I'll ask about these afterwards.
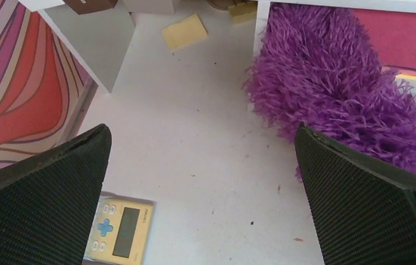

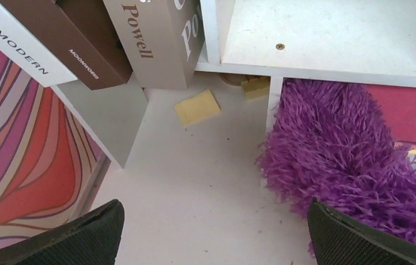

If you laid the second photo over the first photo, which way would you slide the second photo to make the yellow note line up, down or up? up
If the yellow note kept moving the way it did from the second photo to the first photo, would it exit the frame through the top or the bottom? the top
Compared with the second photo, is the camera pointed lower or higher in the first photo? lower
